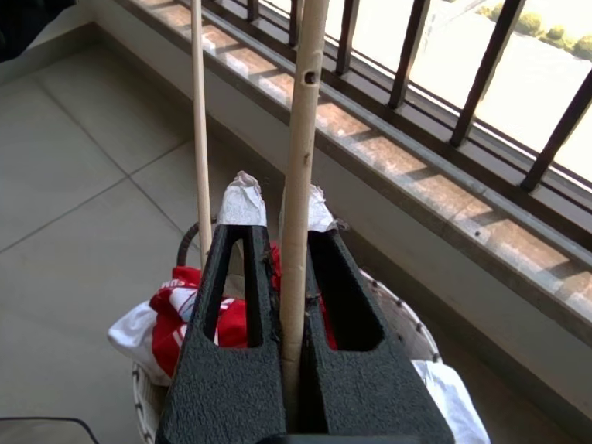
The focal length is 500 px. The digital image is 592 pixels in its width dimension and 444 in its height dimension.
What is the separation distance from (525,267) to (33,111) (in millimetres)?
1279

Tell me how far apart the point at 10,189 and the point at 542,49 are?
114.9cm

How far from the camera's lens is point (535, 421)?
90.4 centimetres

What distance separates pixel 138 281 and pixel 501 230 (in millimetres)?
688

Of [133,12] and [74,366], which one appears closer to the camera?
[74,366]

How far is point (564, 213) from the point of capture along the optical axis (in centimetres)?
75.3

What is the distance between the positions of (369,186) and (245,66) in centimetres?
37.3

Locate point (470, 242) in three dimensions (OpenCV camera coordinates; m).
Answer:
(0.257, 0.030, 0.796)

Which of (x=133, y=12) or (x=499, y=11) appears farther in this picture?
(x=133, y=12)

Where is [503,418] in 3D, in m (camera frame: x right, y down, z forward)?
(0.347, 0.334, 0.912)

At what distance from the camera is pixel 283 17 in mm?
1046

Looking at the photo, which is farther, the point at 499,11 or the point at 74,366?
the point at 74,366

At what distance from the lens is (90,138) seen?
1.286 m

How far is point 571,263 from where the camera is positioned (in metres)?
0.768

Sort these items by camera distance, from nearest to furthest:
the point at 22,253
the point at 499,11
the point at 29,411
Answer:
1. the point at 499,11
2. the point at 29,411
3. the point at 22,253

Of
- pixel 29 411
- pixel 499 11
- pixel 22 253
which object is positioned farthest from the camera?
pixel 22 253

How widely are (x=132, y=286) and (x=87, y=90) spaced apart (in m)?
0.692

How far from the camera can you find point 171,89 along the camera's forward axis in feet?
4.350

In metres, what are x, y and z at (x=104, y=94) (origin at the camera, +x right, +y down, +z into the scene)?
(-0.552, -0.368, 1.390)

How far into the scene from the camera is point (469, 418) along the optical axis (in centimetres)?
54.5

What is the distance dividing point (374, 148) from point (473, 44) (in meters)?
0.223

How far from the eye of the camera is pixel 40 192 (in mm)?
1174

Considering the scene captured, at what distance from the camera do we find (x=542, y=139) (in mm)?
787
